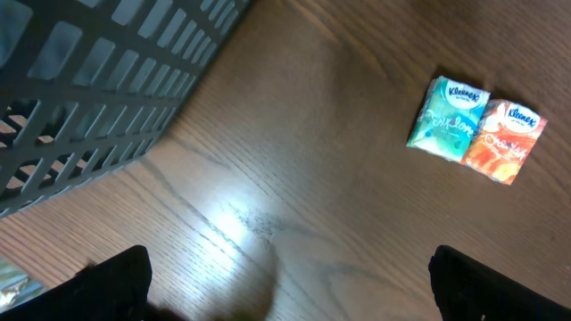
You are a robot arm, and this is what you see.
### Determine the left-right offset of the green packet @ (444, 130) from the fingertips.
15.5 cm to the right

### With 47 cm more along my pointing direction, would I still be short of the green packet @ (444, 130)? True or false?
false

